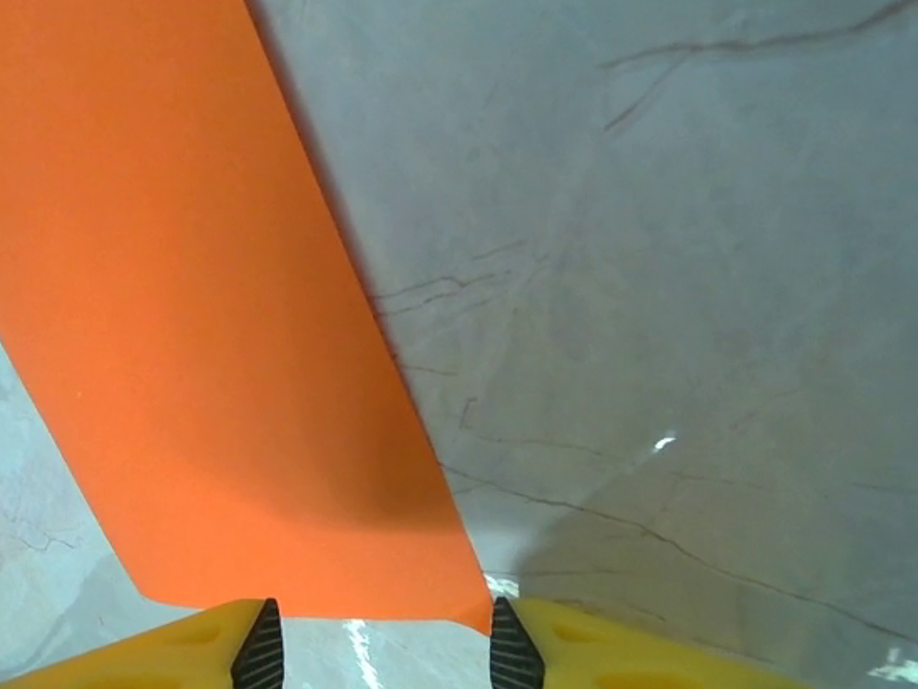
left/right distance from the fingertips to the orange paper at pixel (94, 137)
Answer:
4.3 centimeters left, approximately.
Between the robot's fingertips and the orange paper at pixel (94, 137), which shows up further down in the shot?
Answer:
In the shot, the robot's fingertips appear further down.
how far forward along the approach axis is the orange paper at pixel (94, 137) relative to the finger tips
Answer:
The orange paper at pixel (94, 137) is 3.5 centimeters ahead.
